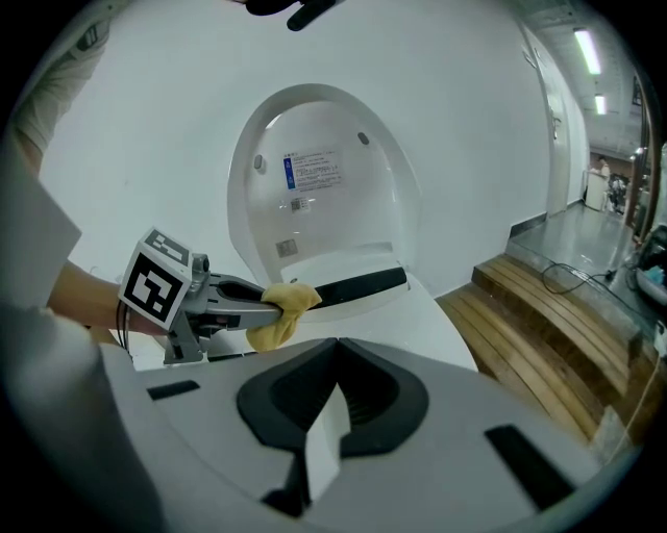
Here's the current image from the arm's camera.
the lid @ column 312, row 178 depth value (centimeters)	34.6
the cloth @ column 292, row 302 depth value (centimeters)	20.6
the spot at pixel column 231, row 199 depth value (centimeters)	28.5
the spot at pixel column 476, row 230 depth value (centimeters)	62.5
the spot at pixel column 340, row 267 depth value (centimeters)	39.6
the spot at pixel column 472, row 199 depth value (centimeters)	54.5
